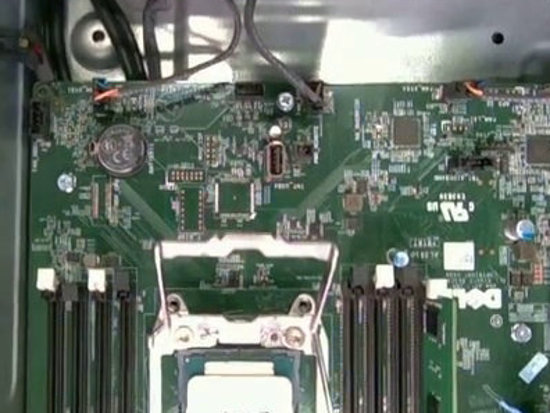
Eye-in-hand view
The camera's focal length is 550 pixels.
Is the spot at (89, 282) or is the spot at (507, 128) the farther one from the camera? spot at (507, 128)
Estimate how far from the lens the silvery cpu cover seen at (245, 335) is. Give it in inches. 9.0
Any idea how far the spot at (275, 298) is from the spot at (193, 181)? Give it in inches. 2.4
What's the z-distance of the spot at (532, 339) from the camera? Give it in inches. 9.8
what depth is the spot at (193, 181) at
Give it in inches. 9.2
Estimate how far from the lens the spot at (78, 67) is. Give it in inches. 9.7
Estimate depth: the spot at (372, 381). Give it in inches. 9.3
